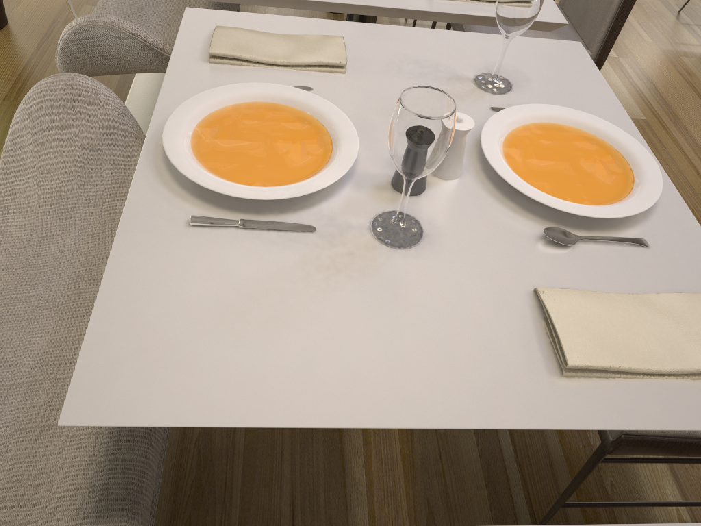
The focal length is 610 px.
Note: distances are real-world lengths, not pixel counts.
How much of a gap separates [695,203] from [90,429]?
2269 millimetres

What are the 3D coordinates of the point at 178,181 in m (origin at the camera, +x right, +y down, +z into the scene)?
(-0.27, -0.09, 0.95)

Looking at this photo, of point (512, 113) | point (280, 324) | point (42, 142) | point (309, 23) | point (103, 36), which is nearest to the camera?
point (280, 324)

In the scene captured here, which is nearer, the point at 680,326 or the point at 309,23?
the point at 680,326

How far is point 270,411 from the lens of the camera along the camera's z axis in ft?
2.28

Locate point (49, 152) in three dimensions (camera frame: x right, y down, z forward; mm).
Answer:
(-626, -177, 1261)

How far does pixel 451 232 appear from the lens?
0.94 metres

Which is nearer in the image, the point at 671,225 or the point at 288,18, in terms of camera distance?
the point at 671,225

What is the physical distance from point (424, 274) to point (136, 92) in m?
1.88

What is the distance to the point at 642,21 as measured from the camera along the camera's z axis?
11.5 ft

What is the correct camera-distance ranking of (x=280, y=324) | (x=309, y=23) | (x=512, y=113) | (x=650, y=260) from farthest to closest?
1. (x=309, y=23)
2. (x=512, y=113)
3. (x=650, y=260)
4. (x=280, y=324)

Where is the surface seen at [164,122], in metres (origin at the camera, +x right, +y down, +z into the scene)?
(-0.32, -0.20, 1.05)

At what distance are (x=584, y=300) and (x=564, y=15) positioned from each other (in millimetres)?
1802

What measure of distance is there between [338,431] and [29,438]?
0.76m

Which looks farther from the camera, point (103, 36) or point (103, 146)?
point (103, 36)

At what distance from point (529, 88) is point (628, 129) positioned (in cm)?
22

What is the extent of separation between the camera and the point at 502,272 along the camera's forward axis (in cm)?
89

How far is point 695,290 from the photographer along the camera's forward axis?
0.91m

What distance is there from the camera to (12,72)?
7.94 feet

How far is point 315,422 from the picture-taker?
69cm

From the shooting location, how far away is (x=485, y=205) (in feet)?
3.27

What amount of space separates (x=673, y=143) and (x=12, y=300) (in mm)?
2568

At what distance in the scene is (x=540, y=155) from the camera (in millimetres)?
1082
